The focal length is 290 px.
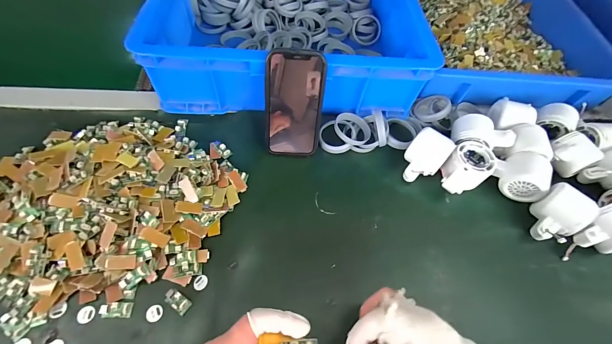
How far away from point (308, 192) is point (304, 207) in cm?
2.3

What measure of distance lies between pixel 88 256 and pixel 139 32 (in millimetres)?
285

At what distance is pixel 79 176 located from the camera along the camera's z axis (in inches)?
14.60

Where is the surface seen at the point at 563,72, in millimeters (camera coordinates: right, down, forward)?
(521, -202, 590)

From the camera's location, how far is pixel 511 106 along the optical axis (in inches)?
18.55

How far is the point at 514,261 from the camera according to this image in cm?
39.5

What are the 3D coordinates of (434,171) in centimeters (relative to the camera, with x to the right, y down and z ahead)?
(18.6, -0.1, 42.3)

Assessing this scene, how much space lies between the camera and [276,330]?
9.48 inches

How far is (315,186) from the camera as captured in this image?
0.422 meters

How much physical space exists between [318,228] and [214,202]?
0.143 metres

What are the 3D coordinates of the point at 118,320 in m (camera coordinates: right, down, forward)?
(-0.203, 0.160, 0.316)

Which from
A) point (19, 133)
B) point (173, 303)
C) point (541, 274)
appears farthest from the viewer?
point (19, 133)

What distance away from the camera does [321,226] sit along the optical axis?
400 mm

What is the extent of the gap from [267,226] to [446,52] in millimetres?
481

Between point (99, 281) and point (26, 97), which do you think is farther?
point (26, 97)

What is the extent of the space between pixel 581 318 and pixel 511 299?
0.077 metres

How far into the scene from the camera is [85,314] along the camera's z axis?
0.316m

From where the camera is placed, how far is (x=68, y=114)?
18.64 inches

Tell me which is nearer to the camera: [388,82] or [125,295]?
[125,295]

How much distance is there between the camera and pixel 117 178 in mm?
371

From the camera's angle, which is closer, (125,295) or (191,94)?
(125,295)

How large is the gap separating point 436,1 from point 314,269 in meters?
0.644

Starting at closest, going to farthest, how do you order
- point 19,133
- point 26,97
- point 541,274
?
point 541,274 → point 19,133 → point 26,97
